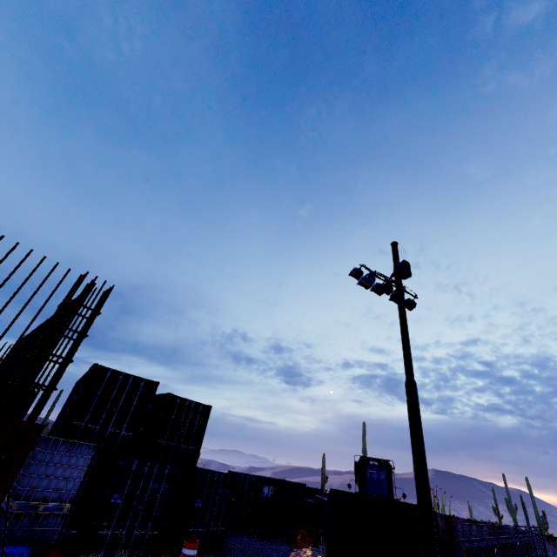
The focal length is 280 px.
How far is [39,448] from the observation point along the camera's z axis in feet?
22.0

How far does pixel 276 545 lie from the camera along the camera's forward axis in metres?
14.0

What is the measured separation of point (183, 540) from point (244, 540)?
5.32 meters

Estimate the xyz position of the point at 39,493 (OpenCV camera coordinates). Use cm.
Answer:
(-546, 492, 637)

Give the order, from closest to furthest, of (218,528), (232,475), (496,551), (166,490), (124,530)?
(496,551) → (124,530) → (166,490) → (218,528) → (232,475)

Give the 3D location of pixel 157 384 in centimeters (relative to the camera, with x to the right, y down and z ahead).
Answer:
(-482, 420, 1105)

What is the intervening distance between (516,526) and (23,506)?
1598 cm

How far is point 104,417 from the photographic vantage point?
9.66 meters

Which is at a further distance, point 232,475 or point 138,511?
point 232,475

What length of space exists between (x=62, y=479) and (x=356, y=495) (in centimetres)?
937

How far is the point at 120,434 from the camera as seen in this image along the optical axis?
9734mm

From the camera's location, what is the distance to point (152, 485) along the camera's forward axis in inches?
383

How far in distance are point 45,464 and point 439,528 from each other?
23.9 metres

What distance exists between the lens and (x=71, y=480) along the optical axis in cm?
684

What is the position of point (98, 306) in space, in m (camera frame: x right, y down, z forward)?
(-3.81, 0.60, 5.90)

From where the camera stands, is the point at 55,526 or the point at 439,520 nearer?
the point at 55,526

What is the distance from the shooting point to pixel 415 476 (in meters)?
7.11

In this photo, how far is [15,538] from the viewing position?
5.92 meters

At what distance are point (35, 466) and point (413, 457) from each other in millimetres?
9234

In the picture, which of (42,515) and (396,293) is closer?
(42,515)

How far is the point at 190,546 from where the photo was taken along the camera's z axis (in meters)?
8.51

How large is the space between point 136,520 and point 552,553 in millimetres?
22001

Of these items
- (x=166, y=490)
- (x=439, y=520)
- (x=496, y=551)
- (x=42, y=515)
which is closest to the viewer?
(x=42, y=515)
